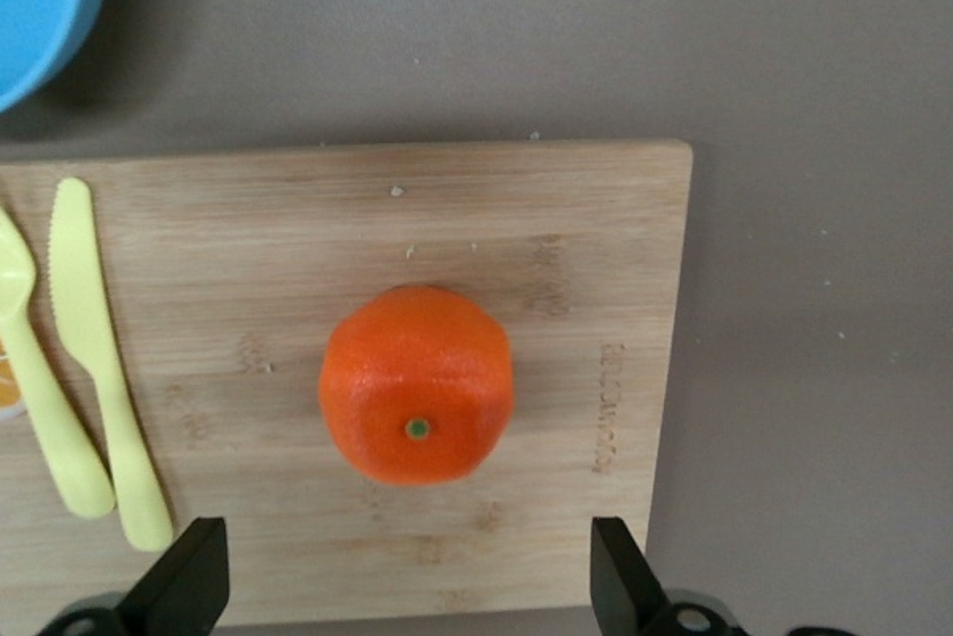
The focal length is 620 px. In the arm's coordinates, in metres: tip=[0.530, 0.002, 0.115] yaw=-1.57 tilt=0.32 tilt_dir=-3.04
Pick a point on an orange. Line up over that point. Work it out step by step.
Orange: at (415, 387)
Spot straight below the gripper: (413, 425)
Offset right in the picture ~ 0.001 m
Offset up in the picture ~ 0.013 m
Picture right, in the arm's axes = (cos(yaw), sin(yaw)) = (cos(-1.57), sin(-1.57)) = (0.001, -1.000)
Picture up, in the arm's axes = (-sin(yaw), cos(yaw)) = (1.000, 0.001)
Move = offset right * picture right + offset up * picture up = 0.001 * (0.001, -1.000) + 0.013 * (1.000, 0.001) = (0.013, -0.001) m
Goal = tip + move = (0.530, 0.002) + (0.013, -0.001) = (0.543, 0.001) m
Length of the move = sqrt(0.013**2 + (-0.001)**2) = 0.013 m
Lined up to begin with (within 0.02 m)? 0.013 < 0.02, so yes
